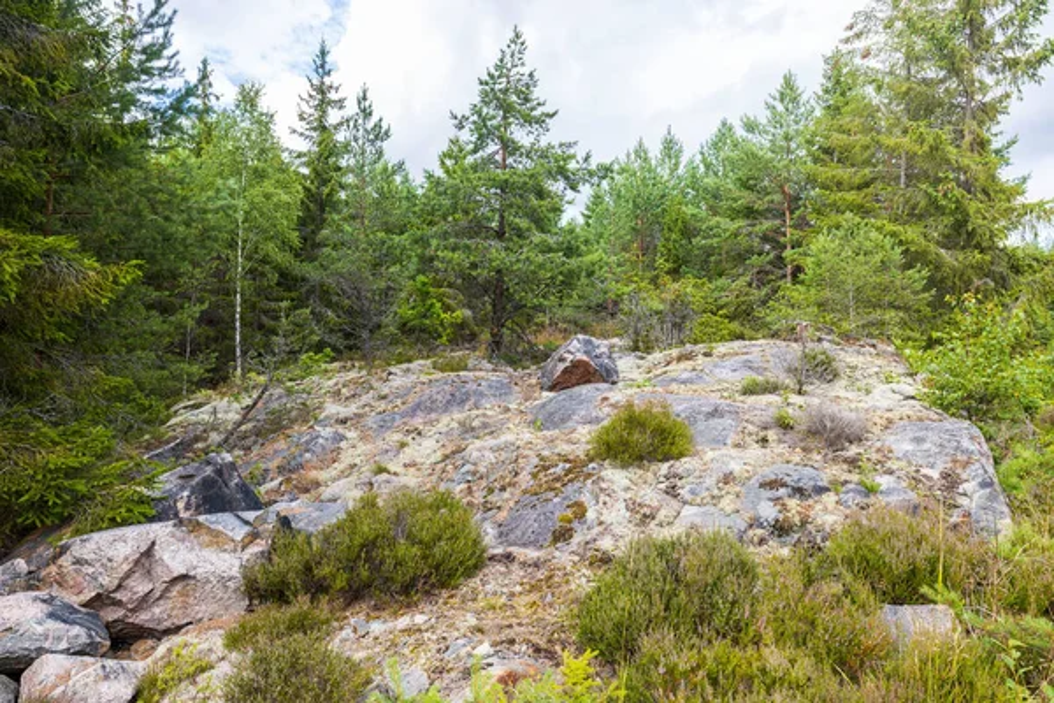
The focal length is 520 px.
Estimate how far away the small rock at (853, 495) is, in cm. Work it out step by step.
Edge pixels: (838, 495), (871, 495)
Actual span: about 31.5 cm
Apparent span = 871 - 838 = 33 px
Depth = focal length * actual span / apparent span = 520 * 31.5 / 33 = 496.4 cm
